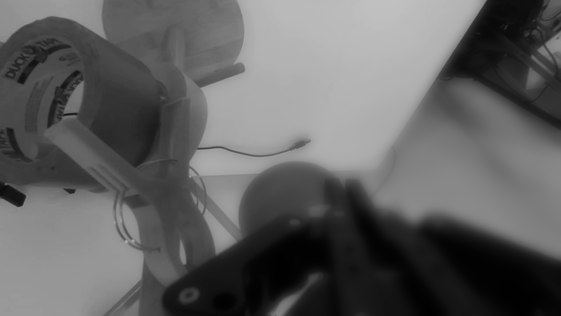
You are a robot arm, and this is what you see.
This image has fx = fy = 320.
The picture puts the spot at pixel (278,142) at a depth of 60.4 cm.
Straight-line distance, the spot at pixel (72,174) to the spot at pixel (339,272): 17.6 cm.
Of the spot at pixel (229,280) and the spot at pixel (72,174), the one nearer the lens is the spot at pixel (229,280).
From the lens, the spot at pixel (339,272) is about 8.8 cm away.
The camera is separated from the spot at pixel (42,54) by 19.6 cm.
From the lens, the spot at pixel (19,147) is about 20.0 cm away.
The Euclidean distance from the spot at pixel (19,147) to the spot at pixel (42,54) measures 5.9 cm.
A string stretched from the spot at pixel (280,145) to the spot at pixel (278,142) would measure 1.3 cm.
